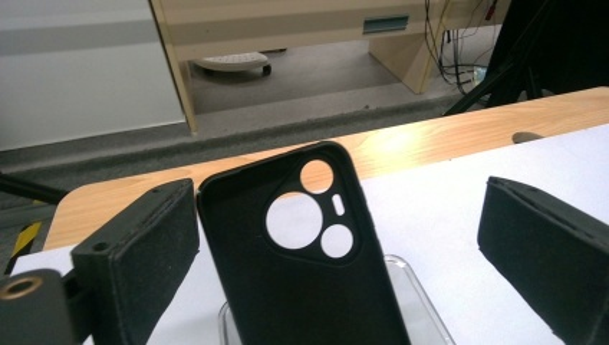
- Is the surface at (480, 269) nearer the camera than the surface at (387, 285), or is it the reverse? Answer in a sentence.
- It looks like the surface at (387, 285) is nearer.
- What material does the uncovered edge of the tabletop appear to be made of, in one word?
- Wood
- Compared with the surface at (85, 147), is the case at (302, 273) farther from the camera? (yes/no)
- no
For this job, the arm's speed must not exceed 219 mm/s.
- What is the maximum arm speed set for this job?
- 219 mm/s
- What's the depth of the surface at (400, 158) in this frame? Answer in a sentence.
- Its depth is about 0.373 m.
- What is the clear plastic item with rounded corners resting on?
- It is resting on a white sheet or covering.
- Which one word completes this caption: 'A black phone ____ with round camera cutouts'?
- Case
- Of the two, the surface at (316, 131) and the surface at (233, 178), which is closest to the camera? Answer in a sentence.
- It looks like the surface at (233, 178) is nearer.
